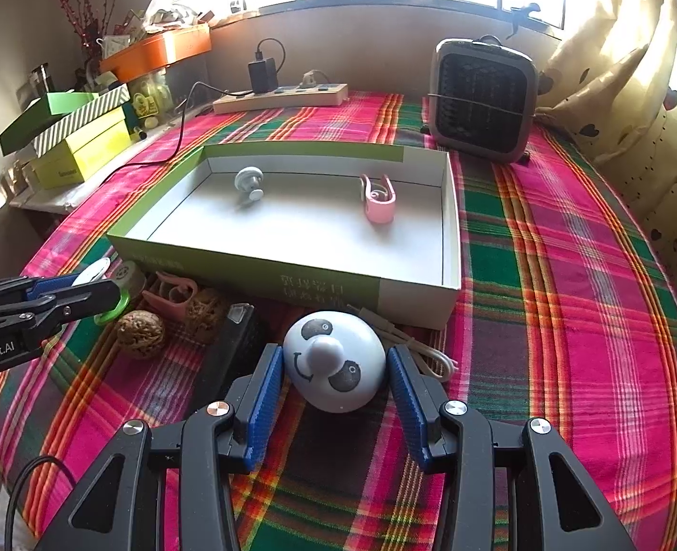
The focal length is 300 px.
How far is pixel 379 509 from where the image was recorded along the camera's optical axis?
9.4cm

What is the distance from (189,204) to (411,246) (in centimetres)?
20.4

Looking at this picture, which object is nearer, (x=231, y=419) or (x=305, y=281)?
(x=231, y=419)

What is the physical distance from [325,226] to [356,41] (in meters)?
0.509

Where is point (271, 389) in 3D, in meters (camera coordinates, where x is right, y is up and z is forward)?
(-0.023, -0.039, 0.095)

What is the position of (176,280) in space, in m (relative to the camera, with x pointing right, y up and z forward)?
(-0.102, -0.003, 0.165)

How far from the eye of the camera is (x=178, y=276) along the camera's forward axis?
17.8 centimetres

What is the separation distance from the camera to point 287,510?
95 mm

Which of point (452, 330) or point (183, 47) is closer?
point (452, 330)

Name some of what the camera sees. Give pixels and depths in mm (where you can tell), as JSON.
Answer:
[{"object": "box", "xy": [412, 292], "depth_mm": 135}, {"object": "white panda-faced egg toy", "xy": [333, 366], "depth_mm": 106}, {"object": "small heater", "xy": [484, 100], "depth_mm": 236}, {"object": "power strip", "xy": [283, 95], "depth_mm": 436}, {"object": "pink clip", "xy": [173, 294], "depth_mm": 163}, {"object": "beige cable", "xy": [426, 354]}]

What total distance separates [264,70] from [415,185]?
0.394 meters

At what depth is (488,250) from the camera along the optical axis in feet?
0.625

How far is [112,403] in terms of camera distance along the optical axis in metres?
0.125

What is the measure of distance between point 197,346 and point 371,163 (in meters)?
0.196

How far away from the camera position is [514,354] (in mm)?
137

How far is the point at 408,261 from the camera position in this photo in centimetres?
18.4

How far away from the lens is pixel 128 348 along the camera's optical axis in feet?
0.428

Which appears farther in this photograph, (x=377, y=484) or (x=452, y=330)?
(x=452, y=330)
